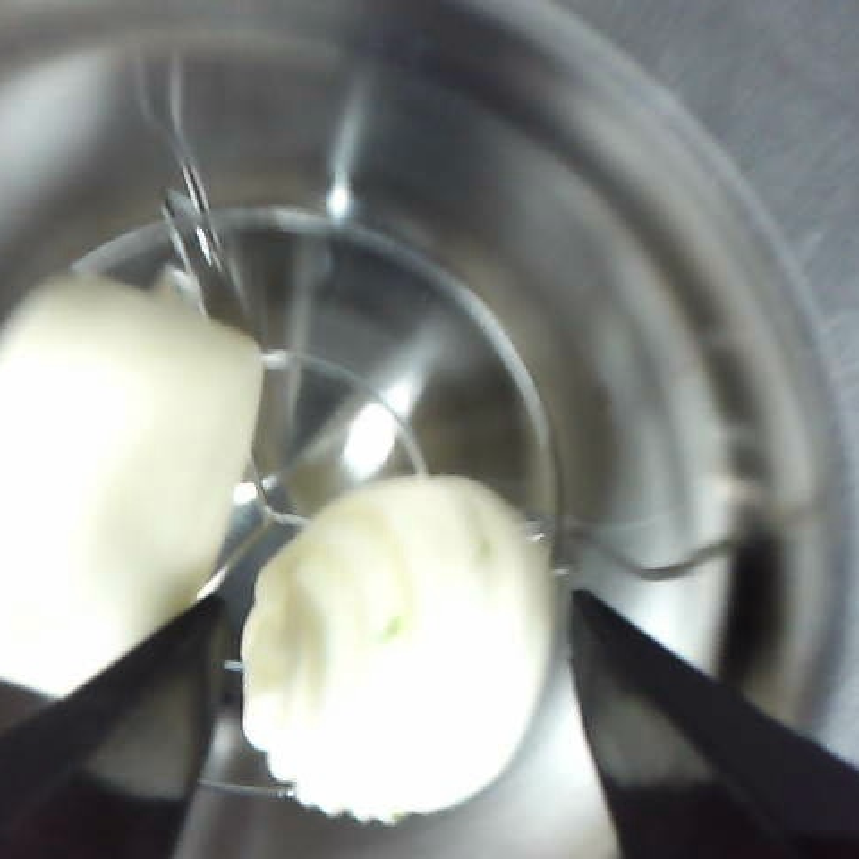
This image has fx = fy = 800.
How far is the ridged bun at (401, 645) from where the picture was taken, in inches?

5 inches.

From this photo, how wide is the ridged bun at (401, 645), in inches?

2 inches.

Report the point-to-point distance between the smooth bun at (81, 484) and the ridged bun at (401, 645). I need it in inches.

2 inches.

